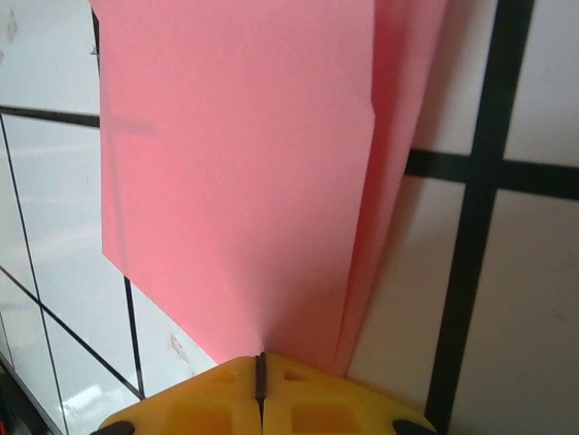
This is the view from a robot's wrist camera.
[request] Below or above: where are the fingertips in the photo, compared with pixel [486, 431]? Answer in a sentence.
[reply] In the photo, the fingertips are above pixel [486, 431].
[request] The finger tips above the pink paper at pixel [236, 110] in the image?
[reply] No.
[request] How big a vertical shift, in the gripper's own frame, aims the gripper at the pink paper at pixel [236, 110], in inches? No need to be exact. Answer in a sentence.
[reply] The pink paper at pixel [236, 110] is 2 inches up.
